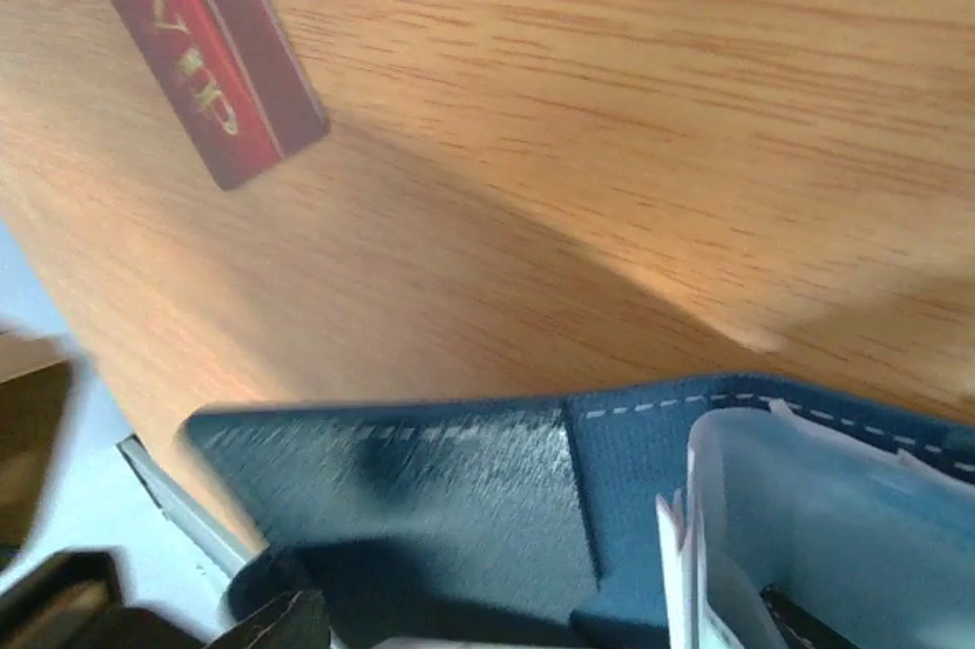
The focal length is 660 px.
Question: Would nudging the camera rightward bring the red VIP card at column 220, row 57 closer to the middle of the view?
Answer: No

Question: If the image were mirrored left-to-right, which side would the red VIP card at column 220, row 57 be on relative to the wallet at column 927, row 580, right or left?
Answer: Right

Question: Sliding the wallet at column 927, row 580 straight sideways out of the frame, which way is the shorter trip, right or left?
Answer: Right

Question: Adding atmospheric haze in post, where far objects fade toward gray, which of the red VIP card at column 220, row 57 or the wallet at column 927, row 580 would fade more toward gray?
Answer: The red VIP card

